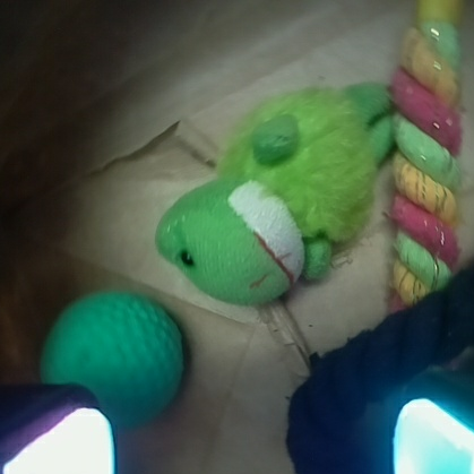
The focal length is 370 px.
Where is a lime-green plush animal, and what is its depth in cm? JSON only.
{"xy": [290, 195], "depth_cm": 8.8}
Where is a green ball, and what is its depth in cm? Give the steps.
Pixel: (113, 344)
Edge pixels: (59, 318), (176, 388)
Size in the image = sqrt((176 - 59)^2 + (388 - 318)^2) = 136 px
Physical size ≈ 3.8 cm
Depth = focal length * physical size / size in the image = 370 * 3.8 / 136 = 10.3 cm
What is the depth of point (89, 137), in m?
0.124
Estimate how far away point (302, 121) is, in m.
0.086
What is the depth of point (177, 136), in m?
0.122
